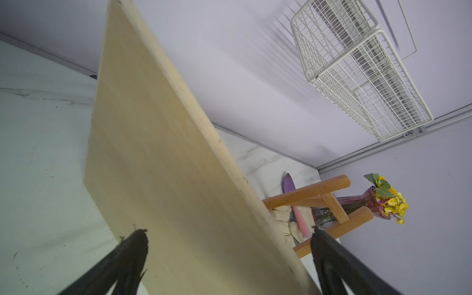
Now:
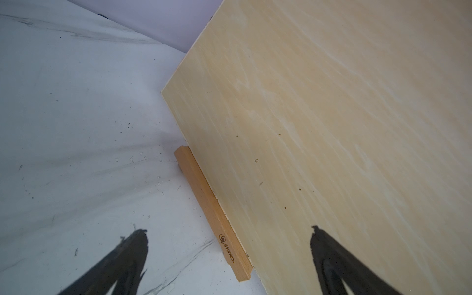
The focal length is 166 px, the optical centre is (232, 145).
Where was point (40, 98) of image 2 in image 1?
[35, 177]
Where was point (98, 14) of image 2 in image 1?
[92, 75]
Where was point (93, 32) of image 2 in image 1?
[87, 97]
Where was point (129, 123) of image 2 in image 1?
hidden
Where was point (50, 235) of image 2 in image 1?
out of view
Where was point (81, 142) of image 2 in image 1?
[75, 219]
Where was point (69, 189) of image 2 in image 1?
[63, 271]
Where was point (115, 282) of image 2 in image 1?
on the gripper
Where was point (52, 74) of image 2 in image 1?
[47, 148]
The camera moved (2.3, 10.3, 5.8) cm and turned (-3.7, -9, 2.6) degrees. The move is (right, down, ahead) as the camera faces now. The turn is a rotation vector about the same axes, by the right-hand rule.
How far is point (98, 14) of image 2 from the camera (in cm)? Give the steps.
In image 1: (92, 75)
Lens distortion: small, but non-square pixels can throw off triangulation
Depth by eye ≈ 35.7 cm
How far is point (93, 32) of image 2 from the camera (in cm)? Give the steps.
In image 1: (87, 97)
Lens distortion: small, but non-square pixels can throw off triangulation
Depth by eye ≈ 32.3 cm
